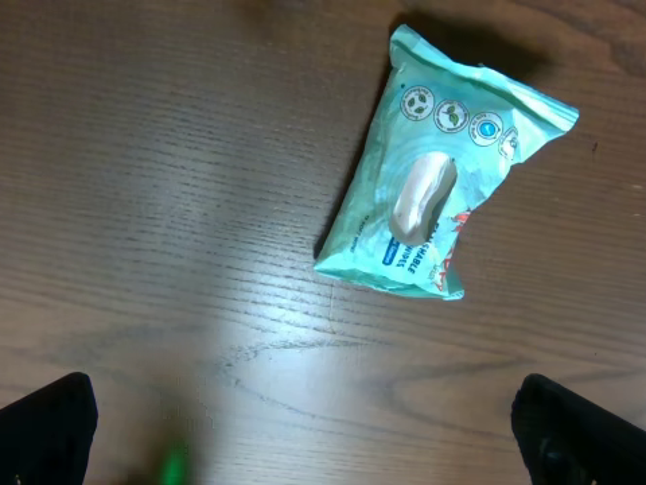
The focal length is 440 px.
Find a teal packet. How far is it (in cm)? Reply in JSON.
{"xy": [463, 121], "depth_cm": 18.0}
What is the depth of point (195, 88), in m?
0.21
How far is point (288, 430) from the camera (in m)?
0.32
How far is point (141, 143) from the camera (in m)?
0.22
